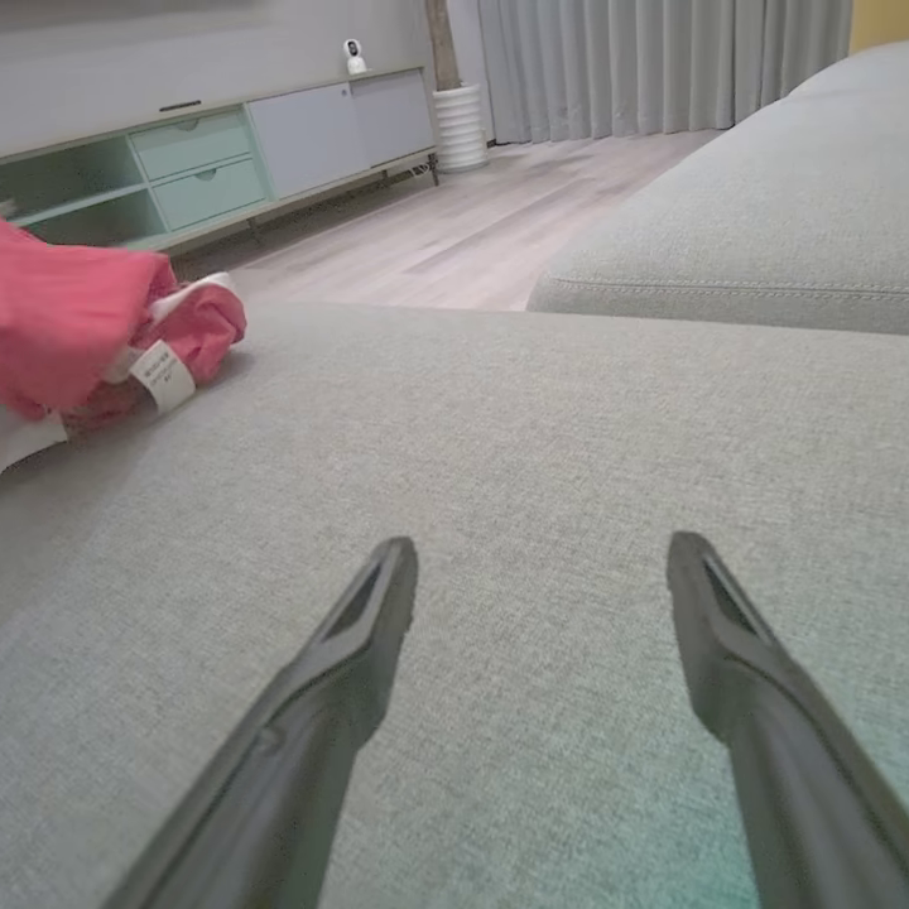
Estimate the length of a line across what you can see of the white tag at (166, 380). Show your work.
True size ~ 2.8 cm
Edges: (146, 353), (181, 401)
Apparent size = sqrt((181 - 146)**2 + (401 - 353)**2) = 59 px
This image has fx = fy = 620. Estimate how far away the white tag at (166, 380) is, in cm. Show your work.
Distance = focal length * true size / apparent size = 620 * 2.8 / 59 = 29.4 cm
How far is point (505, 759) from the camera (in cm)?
13.2
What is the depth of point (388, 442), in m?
0.249
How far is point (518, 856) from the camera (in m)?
0.117
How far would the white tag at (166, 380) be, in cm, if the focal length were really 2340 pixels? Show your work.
Distance = focal length * true size / apparent size = 2340 * 2.8 / 59 = 111.1 cm
